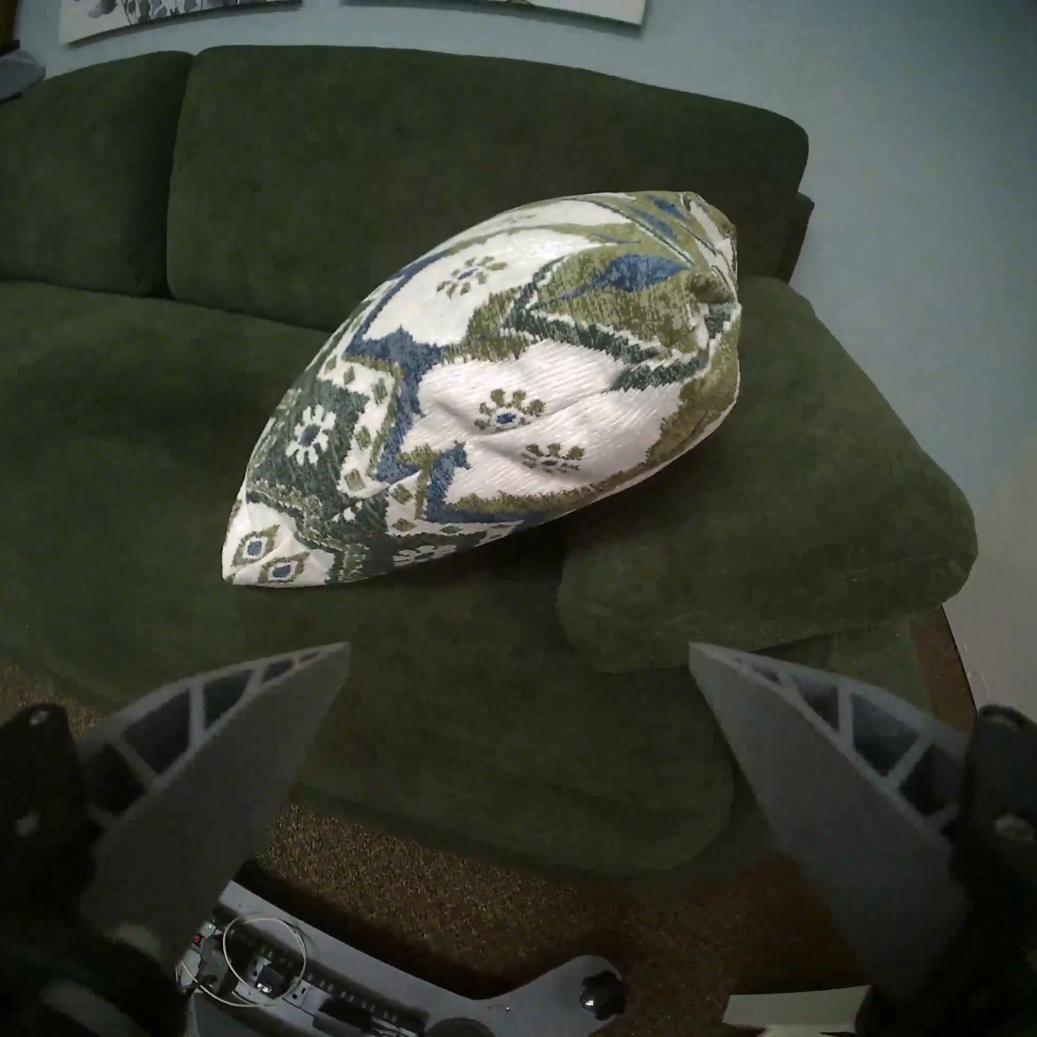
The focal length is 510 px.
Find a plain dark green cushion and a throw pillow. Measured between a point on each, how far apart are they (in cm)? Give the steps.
Plain dark green cushion: pixel (810, 520), depth ≈ 29.9 cm
Throw pillow: pixel (541, 361), depth ≈ 23.4 cm
Offset across the image ≈ 18.3 cm
Depth offset = 29.9 − 23.4 = 6.5 cm
Total distance = √(offset across the image² + depth offset²) = √(18.3² + 6.5²) = 19.4 cm
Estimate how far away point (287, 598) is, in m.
0.44
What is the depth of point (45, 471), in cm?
48.3
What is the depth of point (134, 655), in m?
0.41
